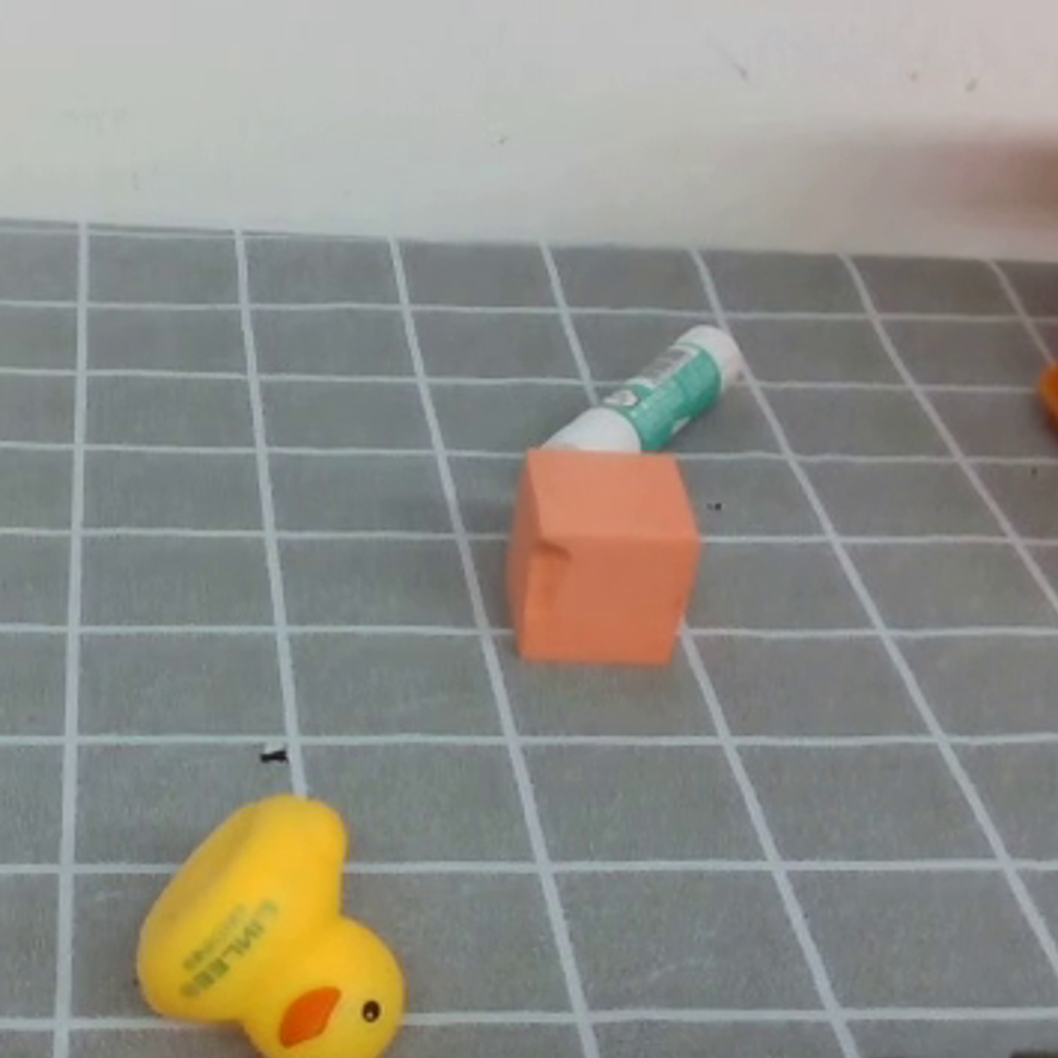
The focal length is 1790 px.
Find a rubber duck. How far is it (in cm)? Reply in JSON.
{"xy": [266, 940], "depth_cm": 29.8}
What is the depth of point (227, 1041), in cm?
31.5
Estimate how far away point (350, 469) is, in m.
0.46
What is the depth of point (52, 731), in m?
0.38
